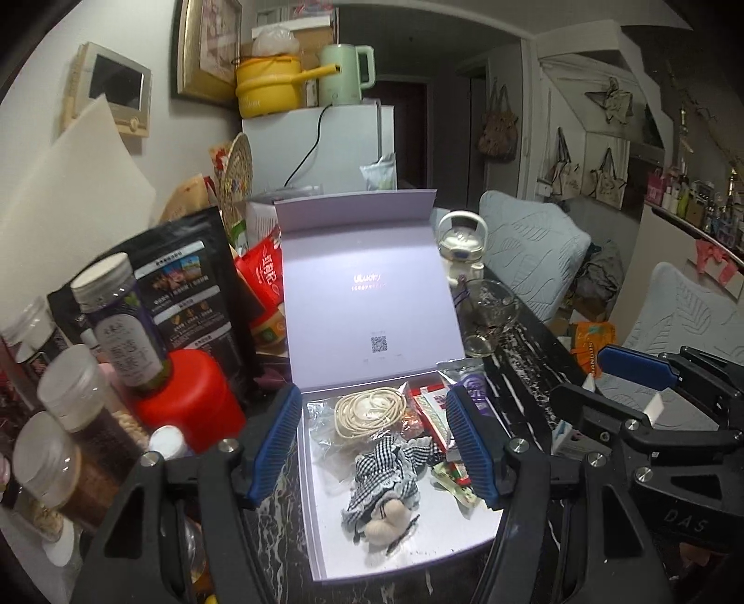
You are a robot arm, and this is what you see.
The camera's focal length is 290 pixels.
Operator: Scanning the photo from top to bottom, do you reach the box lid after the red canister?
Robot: No.
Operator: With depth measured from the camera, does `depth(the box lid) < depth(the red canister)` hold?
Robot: No.
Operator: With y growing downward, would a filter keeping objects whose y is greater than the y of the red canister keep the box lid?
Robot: No.
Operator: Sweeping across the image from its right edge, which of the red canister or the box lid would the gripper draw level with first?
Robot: The box lid.
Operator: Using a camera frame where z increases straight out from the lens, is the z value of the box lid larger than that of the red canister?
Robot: Yes.
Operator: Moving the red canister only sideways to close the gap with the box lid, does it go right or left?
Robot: Right.
